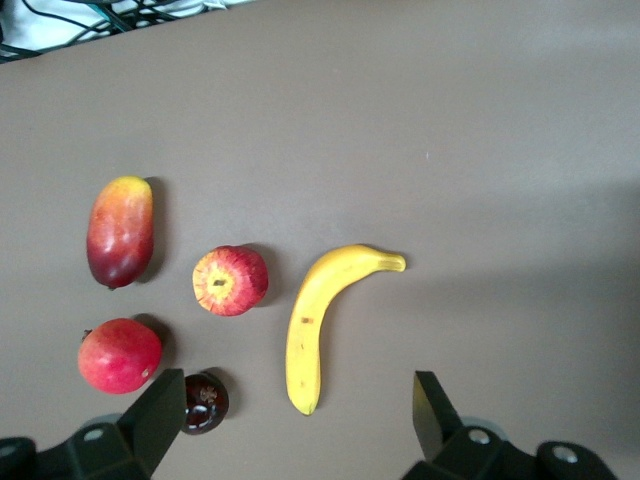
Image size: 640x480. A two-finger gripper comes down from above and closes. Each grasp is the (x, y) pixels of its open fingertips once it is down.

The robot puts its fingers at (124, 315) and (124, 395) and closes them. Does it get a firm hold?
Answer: Yes

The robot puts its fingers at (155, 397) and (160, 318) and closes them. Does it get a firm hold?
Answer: No

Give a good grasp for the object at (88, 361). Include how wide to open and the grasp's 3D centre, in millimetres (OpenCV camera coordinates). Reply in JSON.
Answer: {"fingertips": [[104, 317], [140, 392]], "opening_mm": 90, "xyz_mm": [-215, 119, 413]}

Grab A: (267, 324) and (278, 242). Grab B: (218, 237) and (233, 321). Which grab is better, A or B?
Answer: B

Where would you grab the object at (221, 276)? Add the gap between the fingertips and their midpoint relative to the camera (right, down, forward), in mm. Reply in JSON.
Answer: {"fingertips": [[220, 236], [250, 320]], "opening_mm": 89, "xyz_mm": [-89, 35, 392]}

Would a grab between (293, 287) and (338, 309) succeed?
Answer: Yes

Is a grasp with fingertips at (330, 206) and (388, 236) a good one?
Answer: No

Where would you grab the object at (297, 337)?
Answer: [[288, 294], [336, 325]]

